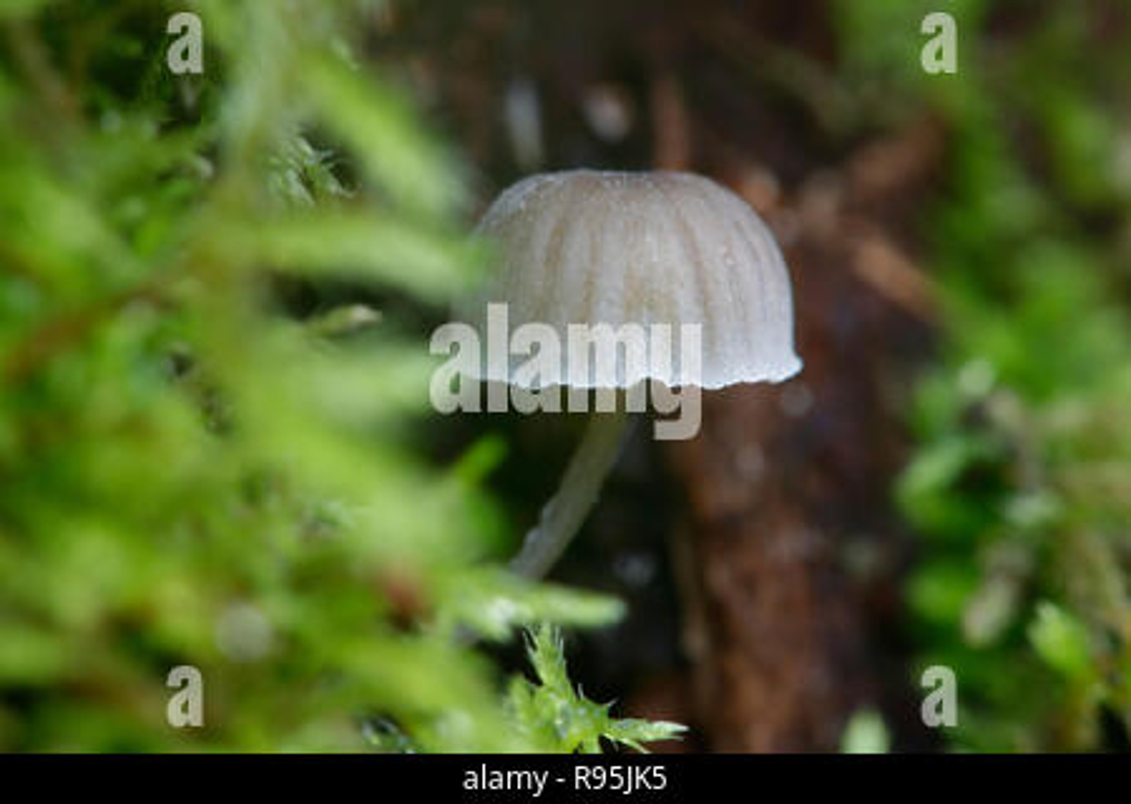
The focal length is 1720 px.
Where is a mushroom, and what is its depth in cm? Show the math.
Position in the image: (632, 282)
Edges: (516, 569), (692, 177)
Size in pixels = sqrt((692 - 516)^2 + (569 - 177)^2) = 430 px
Actual size: about 1.3 cm
Depth = focal length * actual size / size in pixels = 1720 * 1.3 / 430 = 5.2 cm
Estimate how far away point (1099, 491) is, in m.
0.075
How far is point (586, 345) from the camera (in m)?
0.050
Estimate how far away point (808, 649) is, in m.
0.075
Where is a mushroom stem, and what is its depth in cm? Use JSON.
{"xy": [574, 493], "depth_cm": 5.5}
